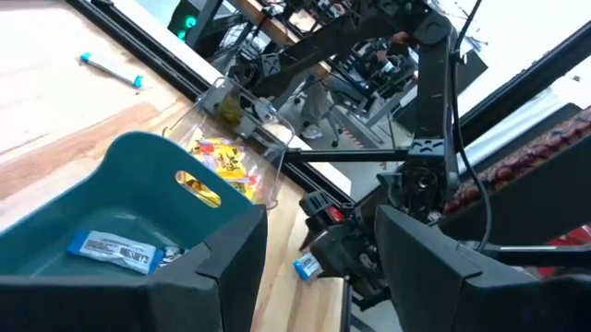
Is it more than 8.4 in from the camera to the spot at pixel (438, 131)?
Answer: Yes.
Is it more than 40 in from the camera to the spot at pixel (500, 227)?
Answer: Yes.
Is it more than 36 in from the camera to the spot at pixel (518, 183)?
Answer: Yes.
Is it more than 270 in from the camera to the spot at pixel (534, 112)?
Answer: No.
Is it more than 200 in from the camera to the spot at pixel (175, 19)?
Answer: No.
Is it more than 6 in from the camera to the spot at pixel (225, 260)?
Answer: No.
